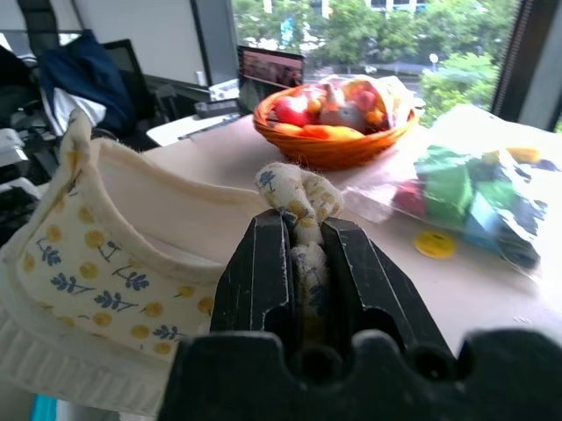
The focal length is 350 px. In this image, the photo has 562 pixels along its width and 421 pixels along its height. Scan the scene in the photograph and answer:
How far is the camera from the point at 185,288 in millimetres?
131

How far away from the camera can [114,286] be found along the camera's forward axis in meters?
0.14

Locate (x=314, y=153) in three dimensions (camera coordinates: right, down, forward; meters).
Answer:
(0.053, -0.080, 0.499)

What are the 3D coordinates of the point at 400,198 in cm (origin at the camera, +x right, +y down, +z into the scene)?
(14.9, -1.3, 41.9)

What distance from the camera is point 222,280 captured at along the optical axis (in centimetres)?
7.1

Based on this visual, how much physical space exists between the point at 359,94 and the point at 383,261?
0.54 m

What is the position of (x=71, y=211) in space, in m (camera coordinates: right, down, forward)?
(-0.079, 0.001, 0.133)

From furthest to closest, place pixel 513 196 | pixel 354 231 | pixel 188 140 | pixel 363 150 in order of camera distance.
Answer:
pixel 188 140 > pixel 363 150 > pixel 513 196 > pixel 354 231

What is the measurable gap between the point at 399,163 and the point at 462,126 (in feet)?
0.40

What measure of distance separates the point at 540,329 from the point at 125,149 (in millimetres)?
354

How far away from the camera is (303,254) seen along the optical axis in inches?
3.19

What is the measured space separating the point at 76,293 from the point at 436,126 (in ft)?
1.66

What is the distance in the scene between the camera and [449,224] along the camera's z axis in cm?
38.7

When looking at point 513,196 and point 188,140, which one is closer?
point 513,196

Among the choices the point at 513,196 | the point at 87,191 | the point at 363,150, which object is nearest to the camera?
the point at 87,191

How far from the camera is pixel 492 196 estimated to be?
14.65 inches

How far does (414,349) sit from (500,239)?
1.171 feet

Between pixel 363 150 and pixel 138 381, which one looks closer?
pixel 138 381

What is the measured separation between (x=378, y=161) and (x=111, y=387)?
42.0 centimetres

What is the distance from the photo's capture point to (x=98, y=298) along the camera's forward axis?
13.8 cm

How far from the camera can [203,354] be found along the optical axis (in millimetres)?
56

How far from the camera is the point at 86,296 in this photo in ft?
0.45

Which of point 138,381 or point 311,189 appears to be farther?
point 138,381
